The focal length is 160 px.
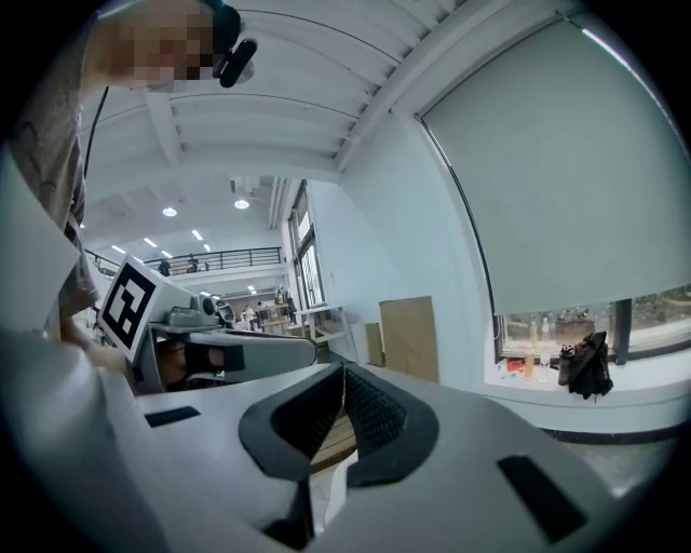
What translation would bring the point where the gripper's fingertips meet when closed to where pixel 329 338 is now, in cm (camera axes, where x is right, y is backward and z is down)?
(-15.7, -156.5, 54.8)

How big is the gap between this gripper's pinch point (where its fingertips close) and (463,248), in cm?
108.2

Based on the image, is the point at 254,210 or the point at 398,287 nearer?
the point at 398,287

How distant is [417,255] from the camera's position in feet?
3.93

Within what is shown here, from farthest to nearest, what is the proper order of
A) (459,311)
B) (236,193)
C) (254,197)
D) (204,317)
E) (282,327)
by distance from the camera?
(254,197) > (236,193) > (282,327) > (459,311) > (204,317)

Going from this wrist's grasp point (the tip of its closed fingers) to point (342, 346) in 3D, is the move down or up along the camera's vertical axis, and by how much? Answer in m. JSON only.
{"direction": "down", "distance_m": 0.825}

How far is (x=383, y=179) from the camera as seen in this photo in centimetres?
137.3

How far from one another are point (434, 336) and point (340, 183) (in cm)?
211.5

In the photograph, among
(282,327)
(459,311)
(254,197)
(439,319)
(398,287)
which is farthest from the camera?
(254,197)

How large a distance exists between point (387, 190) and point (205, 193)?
5.80m

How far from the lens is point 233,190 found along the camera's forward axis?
4.08m

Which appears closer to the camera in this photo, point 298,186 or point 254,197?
point 298,186

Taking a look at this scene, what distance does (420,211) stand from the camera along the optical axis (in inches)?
43.71

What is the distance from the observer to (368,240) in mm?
1693

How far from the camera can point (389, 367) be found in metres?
1.53

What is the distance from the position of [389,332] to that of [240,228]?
632.5 centimetres

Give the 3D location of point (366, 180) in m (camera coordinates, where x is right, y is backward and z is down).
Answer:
(0.229, -1.583, -1.092)

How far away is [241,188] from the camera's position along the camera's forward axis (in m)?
4.38

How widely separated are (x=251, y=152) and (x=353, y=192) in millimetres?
1281

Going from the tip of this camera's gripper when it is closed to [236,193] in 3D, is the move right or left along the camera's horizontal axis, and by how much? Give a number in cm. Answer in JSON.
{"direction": "left", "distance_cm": 366.3}

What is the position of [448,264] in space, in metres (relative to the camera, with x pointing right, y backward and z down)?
(0.691, -0.980, -0.120)

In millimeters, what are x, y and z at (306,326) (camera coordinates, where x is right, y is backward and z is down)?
(-628, -2519, 717)

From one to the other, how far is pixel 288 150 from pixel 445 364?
8.801 feet

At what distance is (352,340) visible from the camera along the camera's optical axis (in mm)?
1737

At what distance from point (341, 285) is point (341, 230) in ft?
2.53

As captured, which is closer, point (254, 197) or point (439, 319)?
point (439, 319)

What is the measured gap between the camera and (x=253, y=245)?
550.3 centimetres
